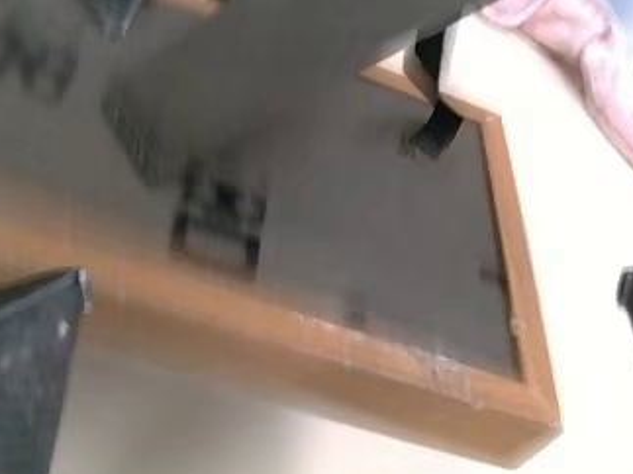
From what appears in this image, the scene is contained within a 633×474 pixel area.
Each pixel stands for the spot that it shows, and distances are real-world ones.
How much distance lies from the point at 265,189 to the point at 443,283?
5.0 cm

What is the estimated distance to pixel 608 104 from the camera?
0.621m

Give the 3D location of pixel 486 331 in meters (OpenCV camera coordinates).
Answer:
(0.041, 0.023, 0.188)

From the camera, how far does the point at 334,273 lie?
0.585 ft

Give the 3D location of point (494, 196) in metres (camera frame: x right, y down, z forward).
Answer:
(0.053, -0.012, 0.233)

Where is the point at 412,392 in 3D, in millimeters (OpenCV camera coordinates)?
(20, 33, 167)

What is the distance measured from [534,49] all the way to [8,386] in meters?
0.668

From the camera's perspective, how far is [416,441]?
177 millimetres

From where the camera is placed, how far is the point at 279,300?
6.47 inches

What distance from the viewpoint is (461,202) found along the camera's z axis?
8.79 inches

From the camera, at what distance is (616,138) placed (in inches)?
23.88

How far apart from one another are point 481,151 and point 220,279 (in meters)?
0.117

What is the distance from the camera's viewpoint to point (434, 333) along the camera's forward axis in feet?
0.590

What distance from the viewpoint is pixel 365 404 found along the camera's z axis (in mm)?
169

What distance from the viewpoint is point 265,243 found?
0.174 metres
